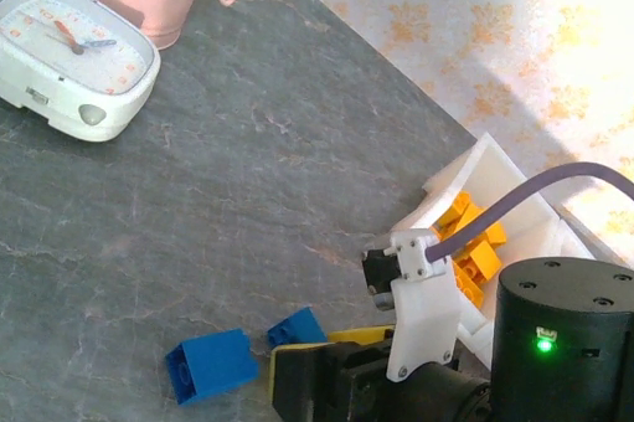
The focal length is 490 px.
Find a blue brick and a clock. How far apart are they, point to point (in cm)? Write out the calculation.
Blue brick: at (211, 365), depth ~ 27.7 cm
Clock: at (53, 50), depth ~ 29.1 cm
Gap in the image plane ~ 21.2 cm
Depth gap = 29.1 - 27.7 = 1.4 cm
Total distance = sqrt(gap in the image plane**2 + depth gap**2) = sqrt(21.2**2 + 1.4**2) = 21.2 cm
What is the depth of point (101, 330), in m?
0.28
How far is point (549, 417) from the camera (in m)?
0.18
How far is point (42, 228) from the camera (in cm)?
28.3
